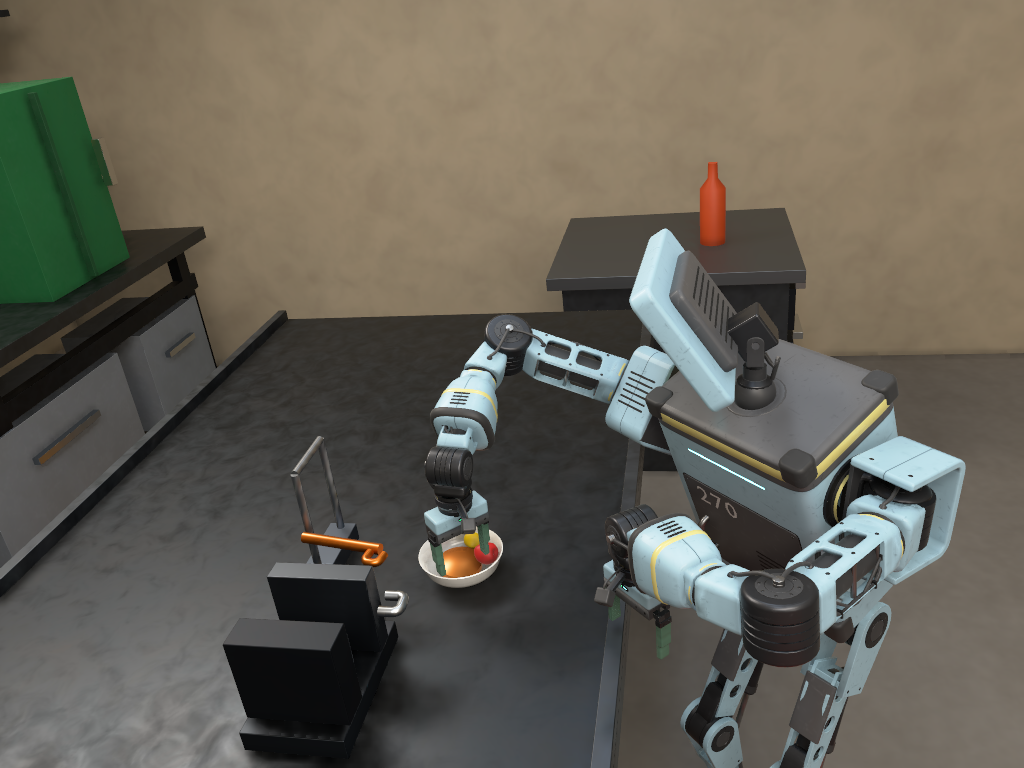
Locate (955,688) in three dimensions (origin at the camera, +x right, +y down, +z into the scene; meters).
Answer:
(1.283, 0.881, 2.480)

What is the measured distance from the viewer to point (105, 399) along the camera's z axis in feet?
12.46

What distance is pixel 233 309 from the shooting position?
16.217 feet

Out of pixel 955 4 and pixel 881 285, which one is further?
pixel 881 285

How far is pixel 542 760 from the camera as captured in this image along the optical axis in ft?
4.31

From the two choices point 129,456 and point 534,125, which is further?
point 534,125

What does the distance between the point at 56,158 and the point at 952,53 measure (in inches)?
148.84

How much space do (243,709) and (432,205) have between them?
130.54 inches

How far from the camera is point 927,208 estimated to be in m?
4.00

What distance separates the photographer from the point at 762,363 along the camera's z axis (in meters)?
1.37

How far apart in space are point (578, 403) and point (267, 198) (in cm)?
290.2

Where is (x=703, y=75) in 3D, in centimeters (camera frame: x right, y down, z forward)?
(87.4, -140.8, 391.4)

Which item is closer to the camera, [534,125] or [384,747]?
[384,747]

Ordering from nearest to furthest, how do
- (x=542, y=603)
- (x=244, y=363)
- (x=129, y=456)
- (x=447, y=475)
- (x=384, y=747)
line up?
1. (x=384, y=747)
2. (x=447, y=475)
3. (x=542, y=603)
4. (x=129, y=456)
5. (x=244, y=363)

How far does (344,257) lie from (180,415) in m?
2.33

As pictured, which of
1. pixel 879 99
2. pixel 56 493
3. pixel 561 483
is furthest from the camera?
pixel 879 99

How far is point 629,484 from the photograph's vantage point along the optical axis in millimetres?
1891

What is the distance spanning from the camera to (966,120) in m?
3.80

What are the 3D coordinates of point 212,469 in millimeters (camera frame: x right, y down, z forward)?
(-772, 220, 2210)

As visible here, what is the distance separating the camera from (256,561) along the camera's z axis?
184.0cm

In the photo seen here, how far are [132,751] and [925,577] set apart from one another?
251.3cm

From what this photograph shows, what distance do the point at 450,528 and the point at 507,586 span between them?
0.21 meters

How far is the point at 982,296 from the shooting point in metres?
4.15
